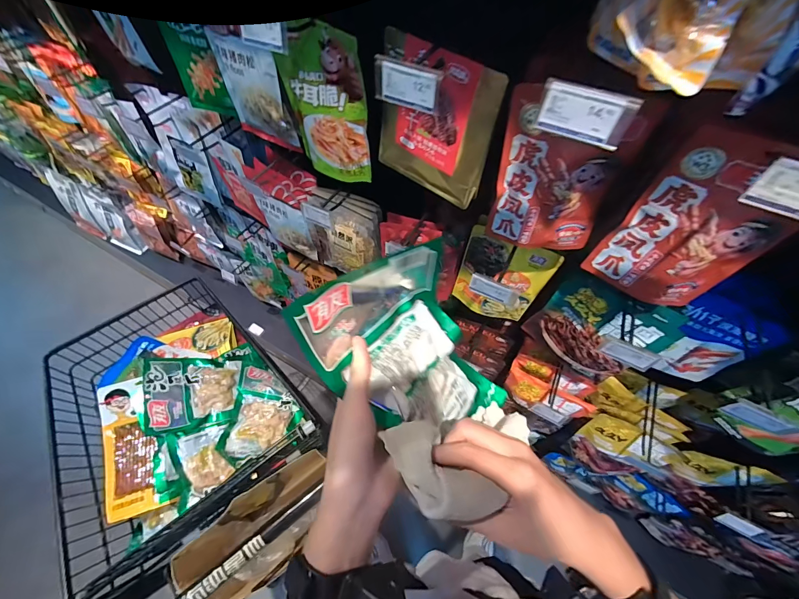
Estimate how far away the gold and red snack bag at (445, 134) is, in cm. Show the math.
Endpoints: (448, 50), (411, 180)
True span ≈ 20.4 cm
Apparent span = √((448 − 411)² + (180 − 50)²) = 135 px
Focal length ≈ 340 px
Distance = focal length × true span ÷ apparent span = 340 × 20.4 ÷ 135 = 51.4 cm
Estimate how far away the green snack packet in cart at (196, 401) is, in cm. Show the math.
Endpoints: (142, 394), (237, 394)
True span ≈ 20.5 cm
Apparent span = 237 − 142 = 95 px
Distance = focal length × true span ÷ apparent span = 340 × 20.5 ÷ 95 = 73.4 cm
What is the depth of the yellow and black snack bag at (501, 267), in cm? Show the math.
Endpoints: (471, 232), (560, 266)
True span ≈ 21.1 cm
Apparent span = √((560 − 471)² + (266 − 232)²) = 95 px
Distance = focal length × true span ÷ apparent span = 340 × 21.1 ÷ 95 = 75.5 cm
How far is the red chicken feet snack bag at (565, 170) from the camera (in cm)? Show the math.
Endpoints: (542, 83), (511, 243)
True span ≈ 22.9 cm
Apparent span = √((542 − 511)² + (243 − 83)²) = 163 px
Distance = focal length × true span ÷ apparent span = 340 × 22.9 ÷ 163 = 47.8 cm
